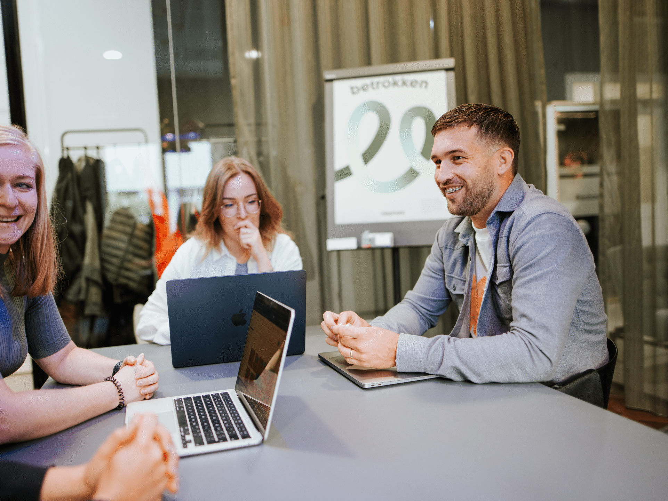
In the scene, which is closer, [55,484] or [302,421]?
[55,484]

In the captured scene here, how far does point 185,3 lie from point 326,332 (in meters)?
2.68

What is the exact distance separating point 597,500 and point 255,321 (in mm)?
662

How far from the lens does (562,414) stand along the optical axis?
3.18ft

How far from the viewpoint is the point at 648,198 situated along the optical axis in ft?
8.11

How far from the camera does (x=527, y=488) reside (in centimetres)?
71

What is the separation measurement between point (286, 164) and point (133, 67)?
50.5 inches

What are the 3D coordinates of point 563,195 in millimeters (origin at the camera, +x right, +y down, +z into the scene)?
(1466, -356, 3175)

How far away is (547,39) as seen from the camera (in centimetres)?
341

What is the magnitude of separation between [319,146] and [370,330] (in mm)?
1995

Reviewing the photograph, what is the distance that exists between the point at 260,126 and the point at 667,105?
82.4 inches

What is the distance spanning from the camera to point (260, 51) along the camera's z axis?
289cm

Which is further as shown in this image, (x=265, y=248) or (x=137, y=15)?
(x=137, y=15)

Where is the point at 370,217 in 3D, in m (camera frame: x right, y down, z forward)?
(0.20, -0.18, 2.72)

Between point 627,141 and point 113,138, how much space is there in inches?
119

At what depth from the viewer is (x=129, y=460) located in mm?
585

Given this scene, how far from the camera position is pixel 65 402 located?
946mm

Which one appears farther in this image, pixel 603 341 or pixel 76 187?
pixel 76 187

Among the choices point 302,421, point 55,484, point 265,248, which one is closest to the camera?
point 55,484

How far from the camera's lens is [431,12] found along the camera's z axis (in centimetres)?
306

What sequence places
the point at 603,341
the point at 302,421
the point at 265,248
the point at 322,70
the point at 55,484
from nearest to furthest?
the point at 55,484 < the point at 302,421 < the point at 603,341 < the point at 265,248 < the point at 322,70

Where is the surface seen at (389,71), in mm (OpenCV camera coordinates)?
(306, -990, 2688)

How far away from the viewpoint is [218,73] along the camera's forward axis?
316 centimetres
